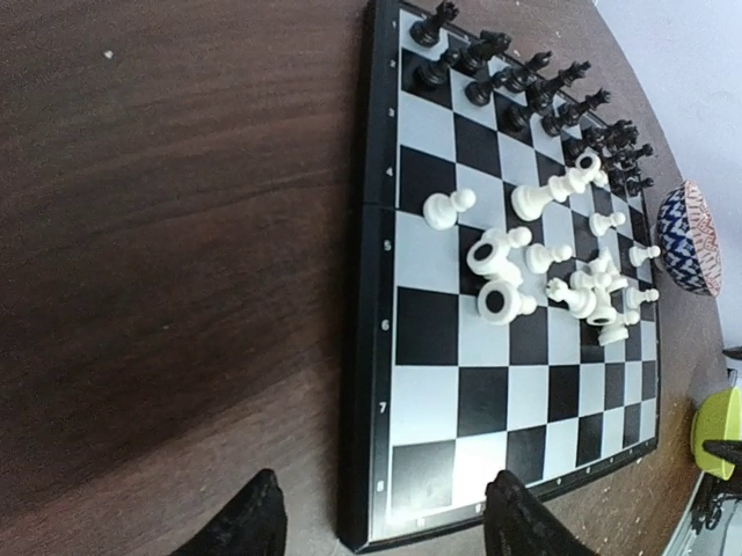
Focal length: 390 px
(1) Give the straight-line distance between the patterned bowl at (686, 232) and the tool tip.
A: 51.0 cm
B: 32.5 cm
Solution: B: 32.5 cm
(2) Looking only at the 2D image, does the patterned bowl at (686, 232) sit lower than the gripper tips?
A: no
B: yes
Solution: A: no
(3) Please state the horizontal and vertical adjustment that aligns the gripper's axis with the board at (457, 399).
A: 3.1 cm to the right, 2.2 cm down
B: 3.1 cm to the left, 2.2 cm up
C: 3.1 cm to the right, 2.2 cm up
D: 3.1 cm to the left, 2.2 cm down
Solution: A: 3.1 cm to the right, 2.2 cm down
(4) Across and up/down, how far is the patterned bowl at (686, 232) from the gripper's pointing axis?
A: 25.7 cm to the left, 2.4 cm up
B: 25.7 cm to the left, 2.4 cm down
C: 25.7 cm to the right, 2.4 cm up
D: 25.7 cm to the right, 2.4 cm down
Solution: C: 25.7 cm to the right, 2.4 cm up
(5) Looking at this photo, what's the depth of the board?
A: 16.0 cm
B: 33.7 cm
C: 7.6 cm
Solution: A: 16.0 cm
